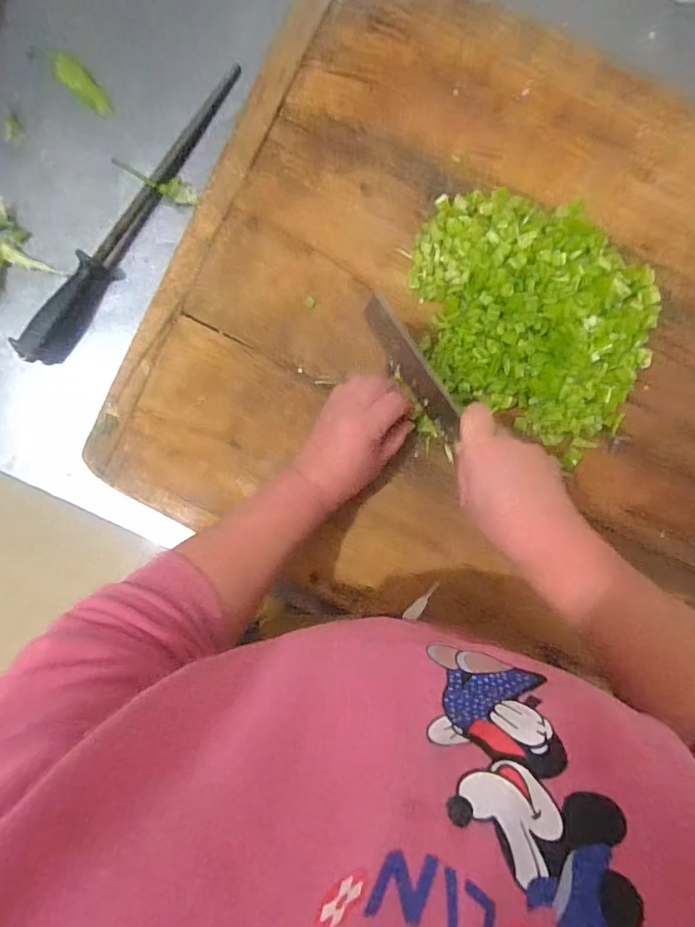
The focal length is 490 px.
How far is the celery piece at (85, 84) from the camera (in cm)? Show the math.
Edges: (52, 56), (112, 111)
Real span ≈ 8.9 cm
Span in the image = √((112 − 52)² + (111 − 56)²) = 81 px
Distance from the camera = focal length × real span ÷ span in the image = 490 × 8.9 ÷ 81 = 53.8 cm
